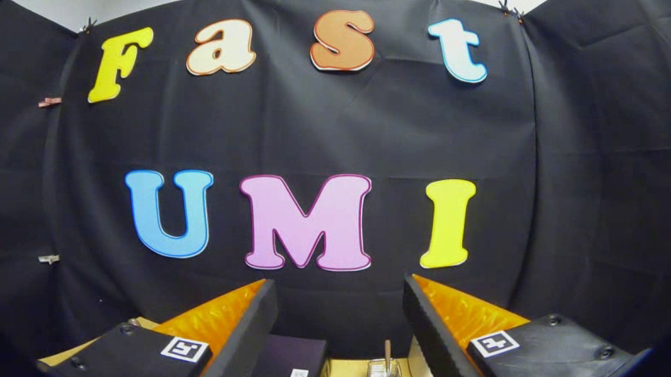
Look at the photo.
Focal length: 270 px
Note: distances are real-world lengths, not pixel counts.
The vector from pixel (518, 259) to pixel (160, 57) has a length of one hundred fifty centimetres.
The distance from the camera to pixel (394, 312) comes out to seventy-seven centimetres.
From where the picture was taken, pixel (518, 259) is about seventy-eight centimetres away.
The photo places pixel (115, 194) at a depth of seventy-four centimetres.
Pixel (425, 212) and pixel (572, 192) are sixty centimetres apart.
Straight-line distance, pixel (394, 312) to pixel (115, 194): one hundred five centimetres.
